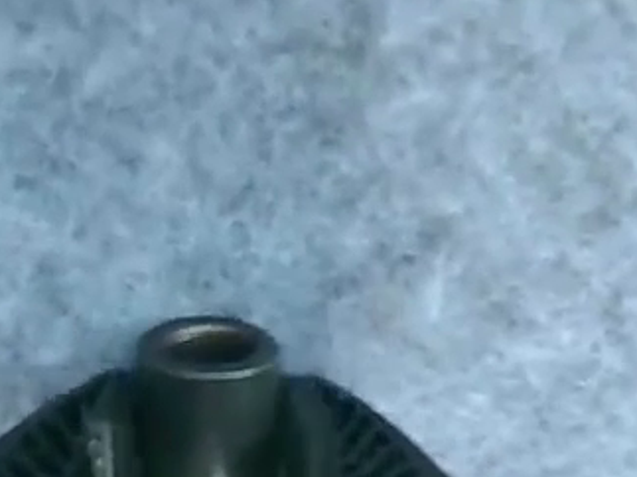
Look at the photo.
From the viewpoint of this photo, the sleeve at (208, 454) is 0.105 m away.
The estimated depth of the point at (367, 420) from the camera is 0.107 m.
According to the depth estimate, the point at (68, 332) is 0.111 m from the camera.
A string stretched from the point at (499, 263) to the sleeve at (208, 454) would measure 0.043 m.
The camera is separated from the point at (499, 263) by 0.114 m.
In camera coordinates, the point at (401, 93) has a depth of 0.105 m.
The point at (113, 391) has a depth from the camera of 0.109 m.
